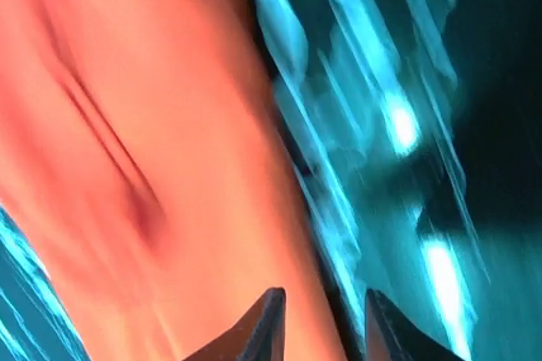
Input: How far would my fingertips travel in a straight line to get to the orange cloth @ column 98, row 82? I need it in centimetres.
Output: 9.9 cm
